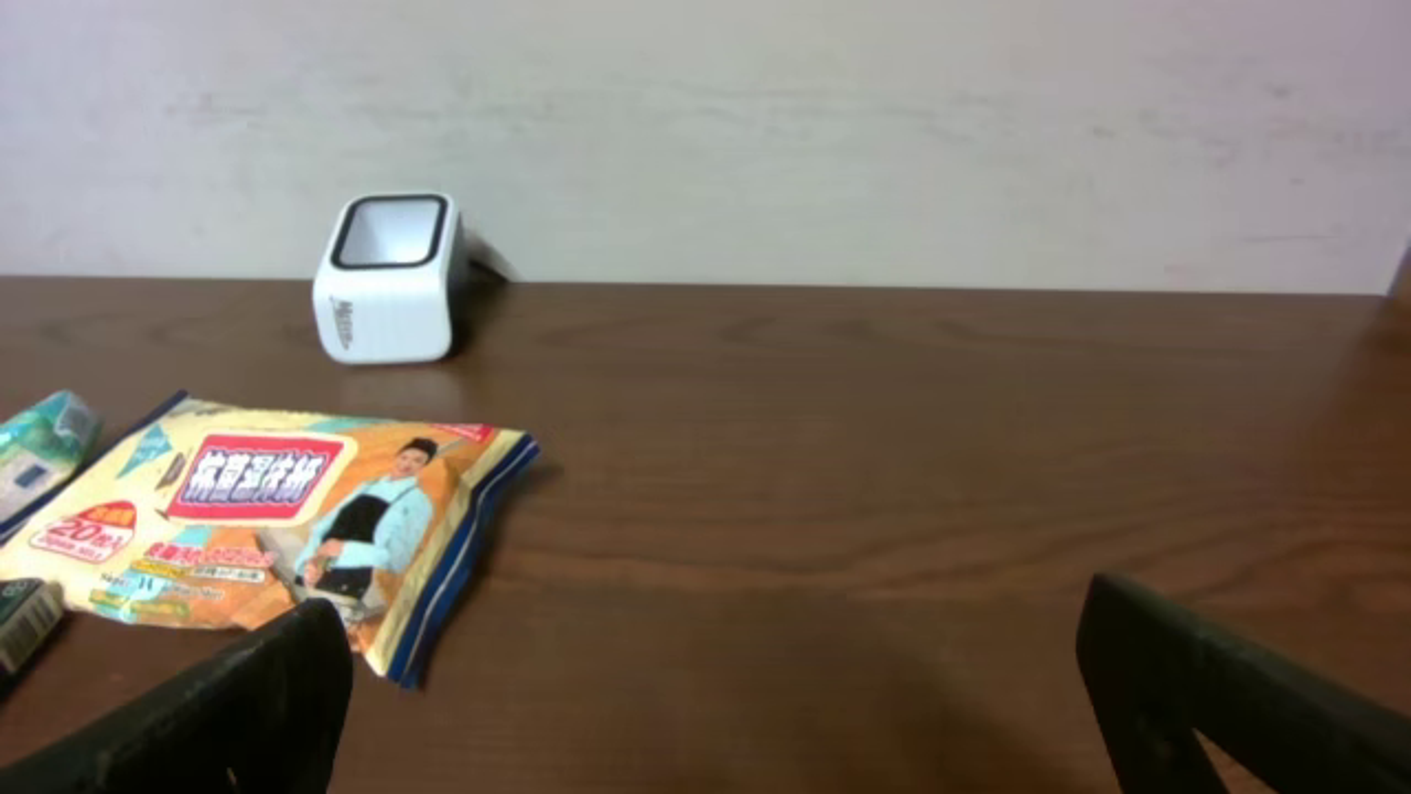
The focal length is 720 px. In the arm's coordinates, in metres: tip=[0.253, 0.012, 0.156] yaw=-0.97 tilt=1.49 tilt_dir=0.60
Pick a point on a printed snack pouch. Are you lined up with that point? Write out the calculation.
Printed snack pouch: at (248, 510)
Where the gripper would land if it went straight down: below the image
Error right in the image ≈ -0.199 m
Error up in the image ≈ 0.177 m
Image right, in the arm's axes = (cos(yaw), sin(yaw)) = (cos(-0.97), sin(-0.97)) = (0.565, -0.825)
Image up, in the arm's axes = (-sin(yaw), cos(yaw)) = (0.825, 0.565)
Move = error right × image right + error up × image up = -0.199 × (0.565, -0.825) + 0.177 × (0.825, 0.565) = (0.034, 0.264) m
Target = tip + move = (0.253, 0.012) + (0.034, 0.264) = (0.287, 0.276) m
Length of the move = √(0.034² + 0.264²) = 0.266 m
Lined up (within 0.02 m)? 0.266 ≥ 0.02, so no
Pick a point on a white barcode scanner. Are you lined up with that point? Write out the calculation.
White barcode scanner: at (393, 272)
Where the gripper would land if it went straight down: below the image
Error right in the image ≈ -0.205 m
Error up in the image ≈ 0.382 m
Image right, in the arm's axes = (cos(yaw), sin(yaw)) = (cos(-0.97), sin(-0.97)) = (0.565, -0.825)
Image up, in the arm's axes = (-sin(yaw), cos(yaw)) = (0.825, 0.565)
Move = error right × image right + error up × image up = -0.205 × (0.565, -0.825) + 0.382 × (0.825, 0.565) = (0.199, 0.385) m
Target = tip + move = (0.253, 0.012) + (0.199, 0.385) = (0.452, 0.397) m
Length of the move = √(0.199² + 0.385²) = 0.433 m
Lined up (within 0.02 m)? 0.433 ≥ 0.02, so no
